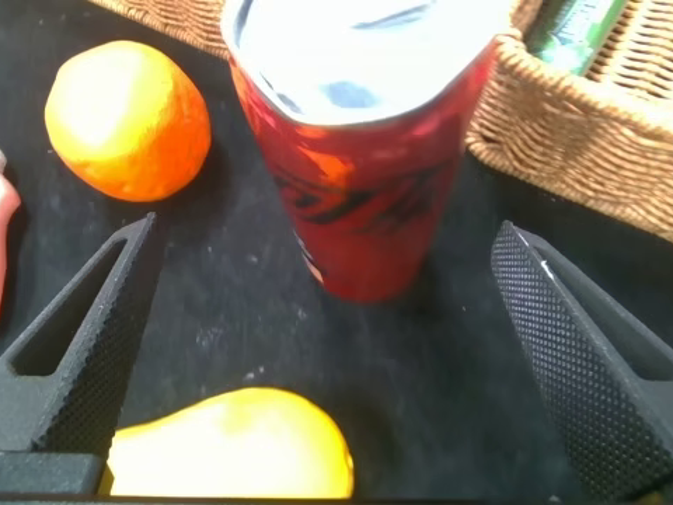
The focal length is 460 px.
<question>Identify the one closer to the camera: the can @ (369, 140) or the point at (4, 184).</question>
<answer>can @ (369, 140)</answer>
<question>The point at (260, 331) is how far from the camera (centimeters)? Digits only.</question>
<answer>21.8</answer>
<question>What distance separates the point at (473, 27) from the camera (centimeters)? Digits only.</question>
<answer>8.3</answer>
